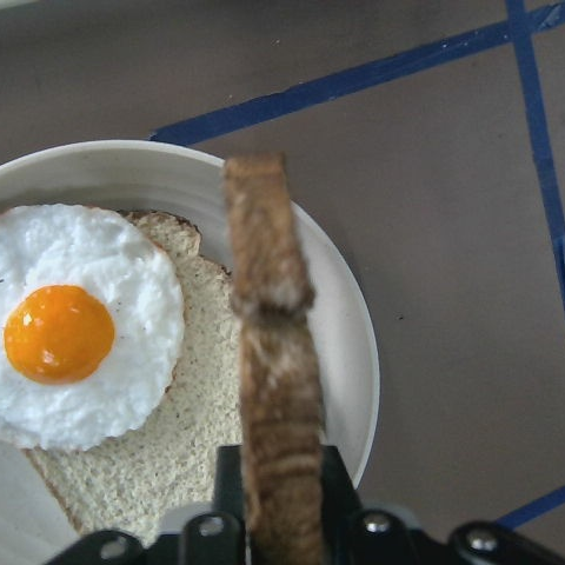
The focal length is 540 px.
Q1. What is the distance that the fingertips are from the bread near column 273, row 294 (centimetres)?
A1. About 6.9 centimetres.

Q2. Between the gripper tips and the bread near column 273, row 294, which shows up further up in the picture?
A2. The bread near column 273, row 294.

